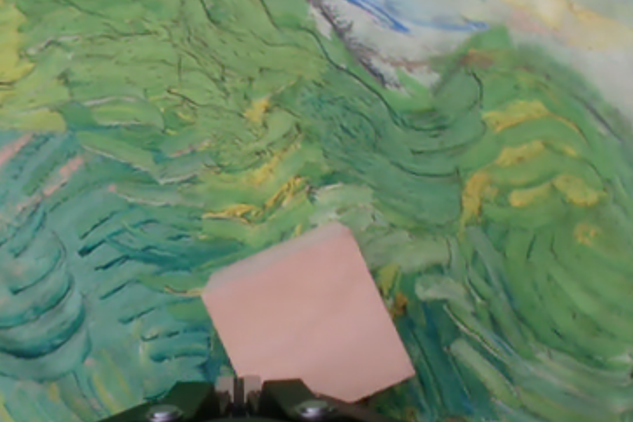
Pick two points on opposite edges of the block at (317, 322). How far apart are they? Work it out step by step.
Physical size ≈ 5.9 cm
Edges: (232, 361), (378, 295)
Apparent size = √((378 − 232)² + (361 − 295)²) = 160 px
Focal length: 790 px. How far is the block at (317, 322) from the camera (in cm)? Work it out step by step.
Distance from the camera = focal length × physical size ÷ apparent size = 790 × 5.9 ÷ 160 = 29.1 cm
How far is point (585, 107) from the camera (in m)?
0.346
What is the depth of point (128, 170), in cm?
34.8
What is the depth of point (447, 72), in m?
0.347
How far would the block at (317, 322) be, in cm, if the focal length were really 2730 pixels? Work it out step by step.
Distance from the camera = focal length × physical size ÷ apparent size = 2730 × 5.9 ÷ 160 = 100.7 cm
